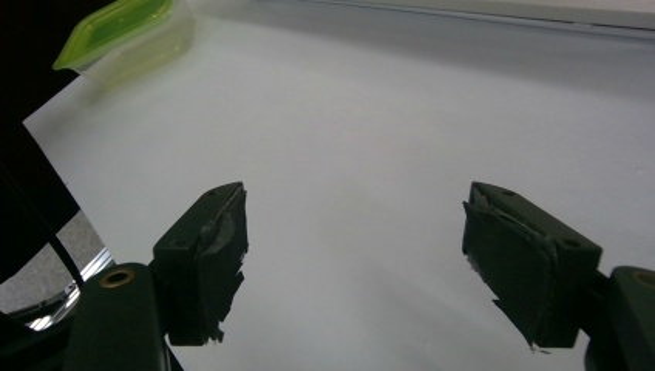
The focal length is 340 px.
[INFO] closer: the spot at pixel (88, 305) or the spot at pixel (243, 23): spot at pixel (88, 305)
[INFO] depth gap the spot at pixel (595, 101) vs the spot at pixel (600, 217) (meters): 0.029
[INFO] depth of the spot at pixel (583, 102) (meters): 0.182
